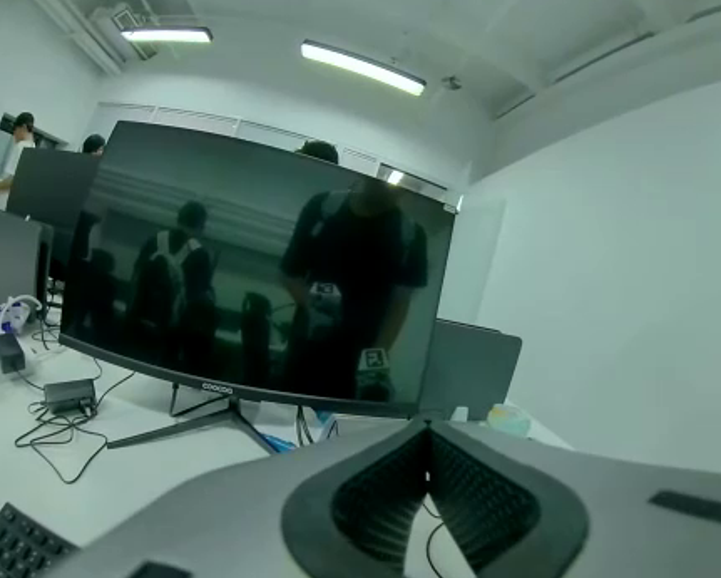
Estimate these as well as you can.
**how far away is the spot at pixel (x=613, y=156) from the camera in this shot
Options: 6ft | 3ft**
3ft

**how far away is the spot at pixel (x=648, y=273) from the camera in this shot
Options: 9ft | 4ft | 2ft**
2ft

**how far away is the spot at pixel (x=582, y=87) from the camera in this shot
Options: 4ft | 9ft | 1ft | 2ft**
4ft

**how far away is the spot at pixel (x=402, y=94) from the camera in this shot
Options: 8ft | 34ft | 17ft | 4ft**
8ft

**how far away is the spot at pixel (x=275, y=103) from the camera in this shot
Options: 14ft | 8ft**
8ft

**how far away is the spot at pixel (x=390, y=118) from the camera in this shot
Options: 2ft | 4ft | 8ft**
8ft

**What's the distance between the spot at pixel (x=648, y=273) and the spot at pixel (x=390, y=118)?
Options: 9ft | 2ft | 19ft | 5ft**
9ft

